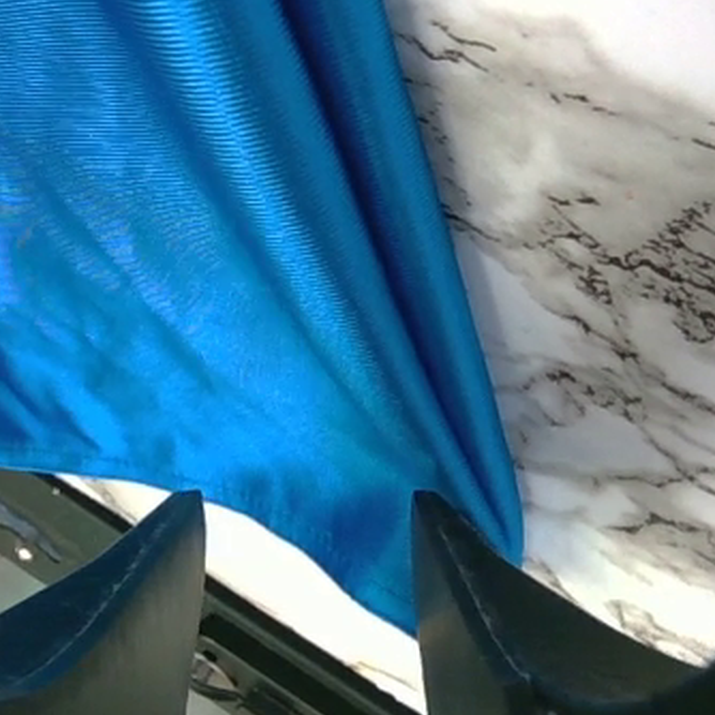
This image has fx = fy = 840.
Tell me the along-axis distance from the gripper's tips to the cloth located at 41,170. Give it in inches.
1.8in
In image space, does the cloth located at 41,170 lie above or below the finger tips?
above
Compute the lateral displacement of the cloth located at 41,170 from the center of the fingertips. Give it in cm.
4.7cm left
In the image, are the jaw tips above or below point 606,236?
below
